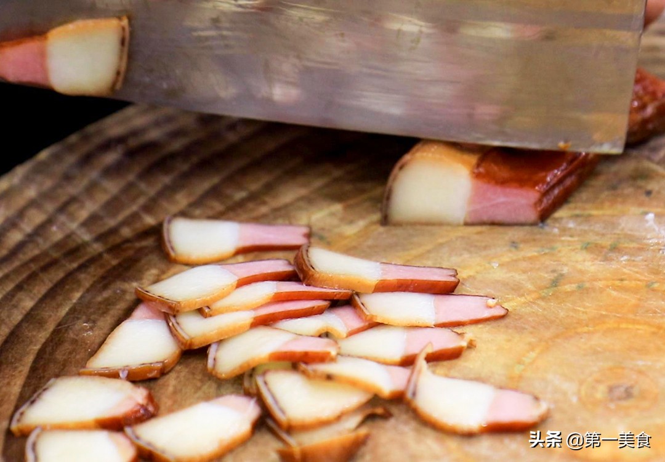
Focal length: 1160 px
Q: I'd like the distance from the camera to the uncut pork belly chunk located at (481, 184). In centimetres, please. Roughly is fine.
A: 39 cm
